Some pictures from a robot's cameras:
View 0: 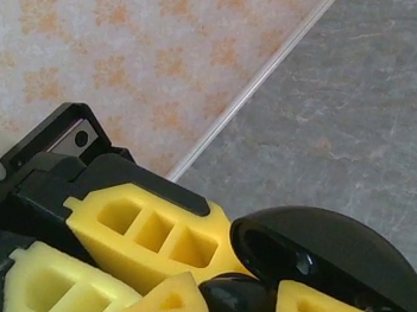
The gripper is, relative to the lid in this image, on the left.
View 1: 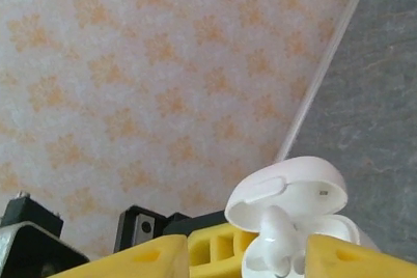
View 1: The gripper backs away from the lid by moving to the left.
